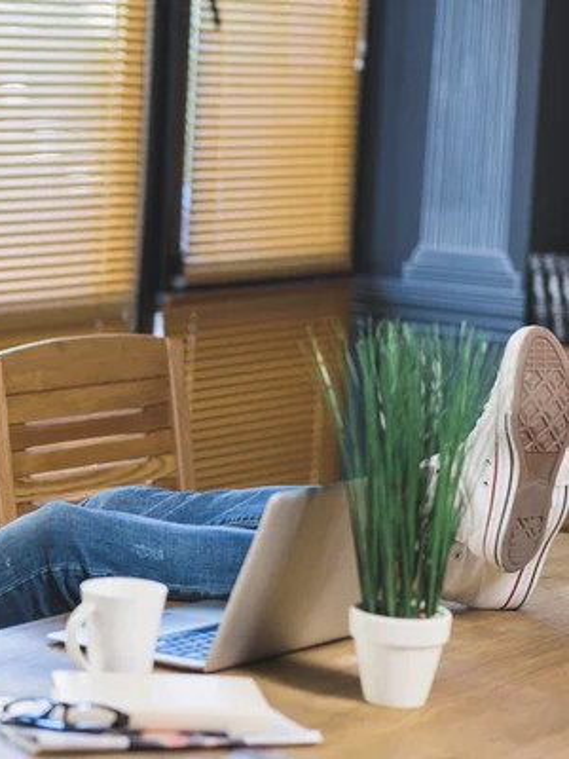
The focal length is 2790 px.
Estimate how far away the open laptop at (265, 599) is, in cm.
278.4
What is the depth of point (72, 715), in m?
2.420
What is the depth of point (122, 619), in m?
2.582
